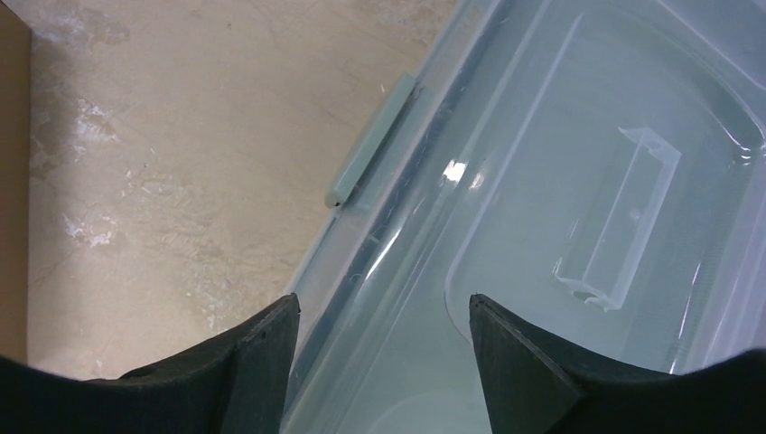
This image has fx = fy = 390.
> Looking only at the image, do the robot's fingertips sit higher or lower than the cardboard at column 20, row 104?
lower
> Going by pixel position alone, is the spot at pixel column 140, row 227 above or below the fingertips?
above
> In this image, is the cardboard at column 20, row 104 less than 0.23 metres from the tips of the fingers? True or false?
false
